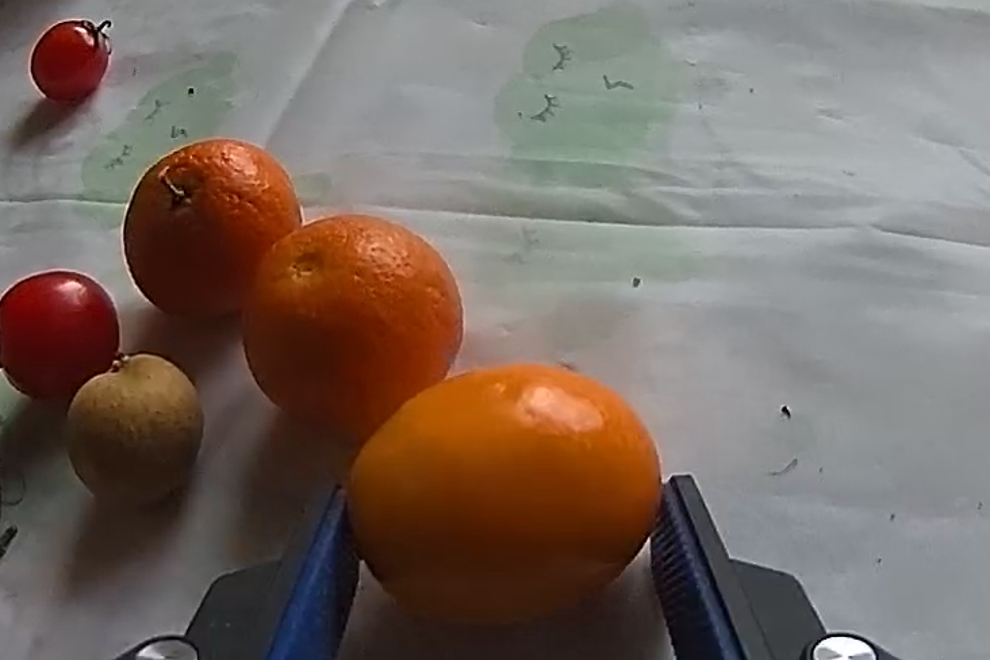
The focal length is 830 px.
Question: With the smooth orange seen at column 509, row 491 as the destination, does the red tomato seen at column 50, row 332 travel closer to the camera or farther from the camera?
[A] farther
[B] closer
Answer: [B] closer

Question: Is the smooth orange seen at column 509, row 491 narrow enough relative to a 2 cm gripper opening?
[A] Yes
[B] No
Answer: [B] No

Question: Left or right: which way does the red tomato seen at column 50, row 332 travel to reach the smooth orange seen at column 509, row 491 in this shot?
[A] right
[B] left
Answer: [A] right

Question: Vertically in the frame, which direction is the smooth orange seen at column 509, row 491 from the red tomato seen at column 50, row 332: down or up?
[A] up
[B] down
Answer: [B] down

